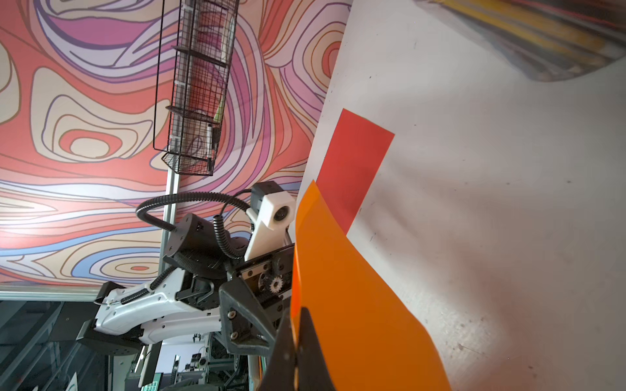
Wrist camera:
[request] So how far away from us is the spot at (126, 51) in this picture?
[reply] 20.5 inches
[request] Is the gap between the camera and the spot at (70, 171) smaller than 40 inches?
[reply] Yes
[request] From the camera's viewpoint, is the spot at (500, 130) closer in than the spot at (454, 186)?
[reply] Yes
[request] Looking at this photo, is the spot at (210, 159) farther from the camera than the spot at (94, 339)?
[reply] Yes
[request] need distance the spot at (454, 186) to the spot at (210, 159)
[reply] 19.0 inches
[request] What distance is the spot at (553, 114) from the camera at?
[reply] 7.0 inches
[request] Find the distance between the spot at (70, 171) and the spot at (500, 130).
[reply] 34.2 inches
